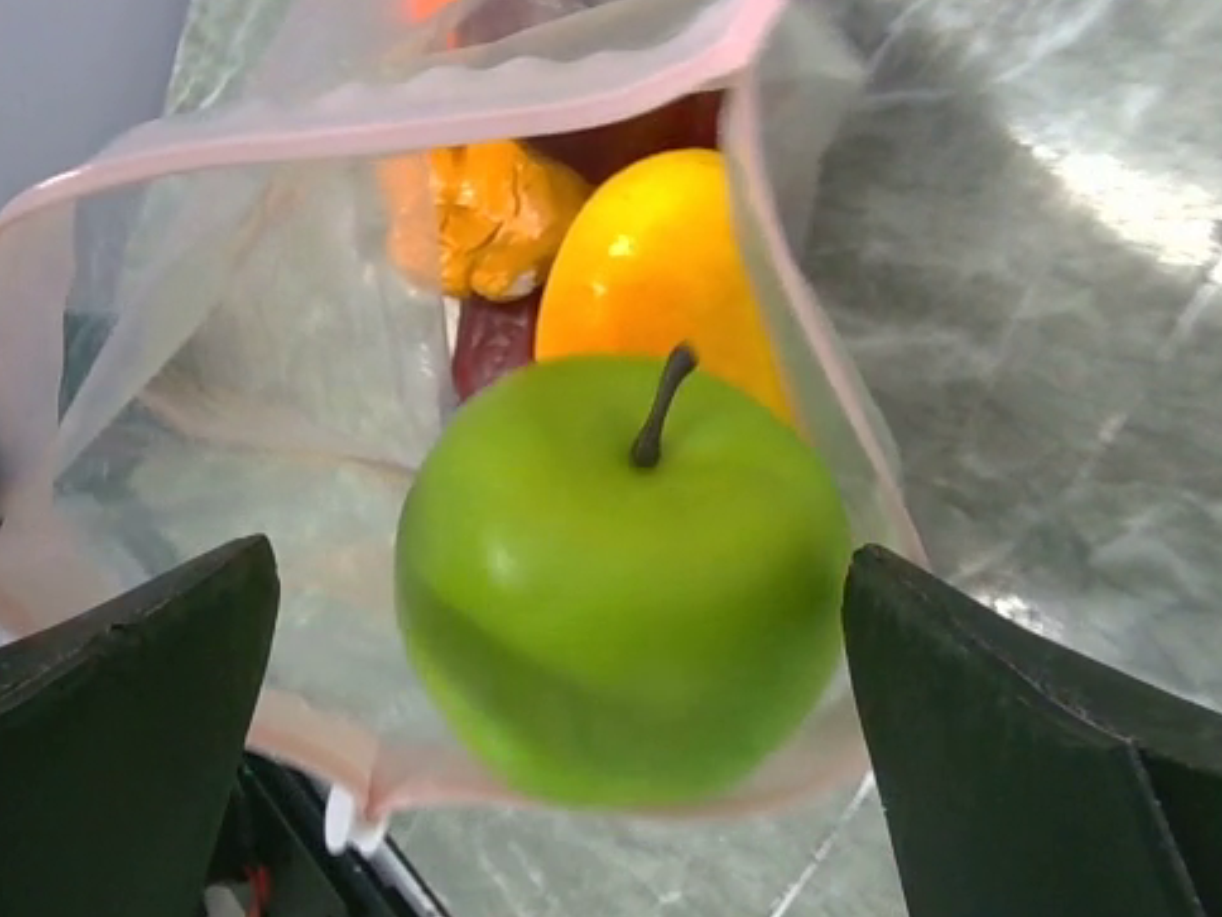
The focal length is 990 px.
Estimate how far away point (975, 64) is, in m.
0.27
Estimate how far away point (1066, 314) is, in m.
0.26
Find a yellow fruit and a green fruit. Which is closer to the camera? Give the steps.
Yellow fruit: pixel (650, 276), depth ≈ 21.5 cm
Green fruit: pixel (622, 625), depth ≈ 14.2 cm
Depths: 14.2 < 21.5
Answer: green fruit
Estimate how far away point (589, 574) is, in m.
0.14
